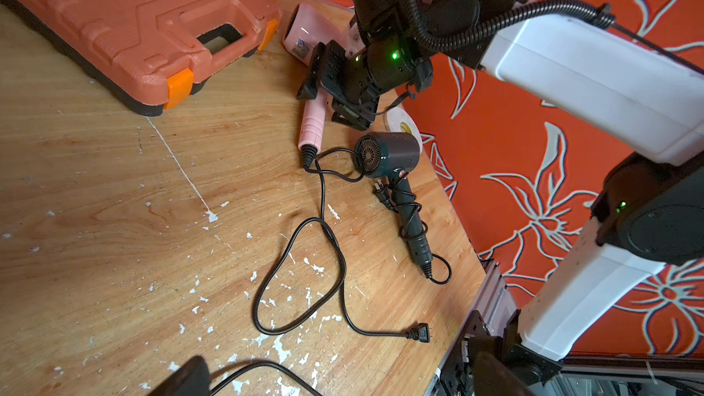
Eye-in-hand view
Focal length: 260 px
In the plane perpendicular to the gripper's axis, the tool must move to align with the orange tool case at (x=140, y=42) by 19 centimetres left and 12 centimetres up.
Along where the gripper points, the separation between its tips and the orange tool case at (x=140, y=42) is 23 centimetres.
